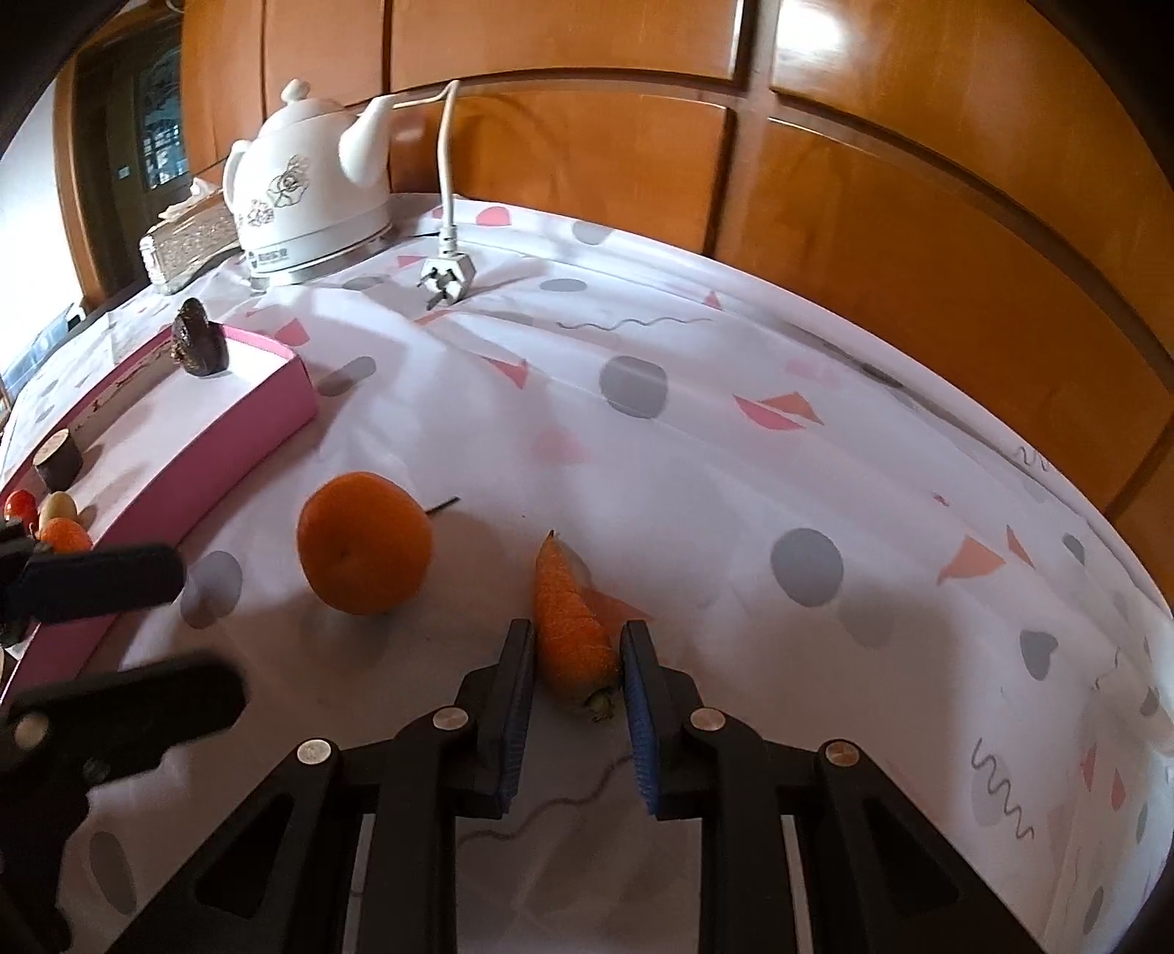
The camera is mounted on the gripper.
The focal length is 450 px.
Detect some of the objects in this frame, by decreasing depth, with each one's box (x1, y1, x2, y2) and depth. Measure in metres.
- white power plug: [419, 252, 475, 310]; 0.246 m
- orange fruit: [534, 532, 619, 721]; 0.107 m
- orange fruit: [296, 472, 432, 615]; 0.106 m

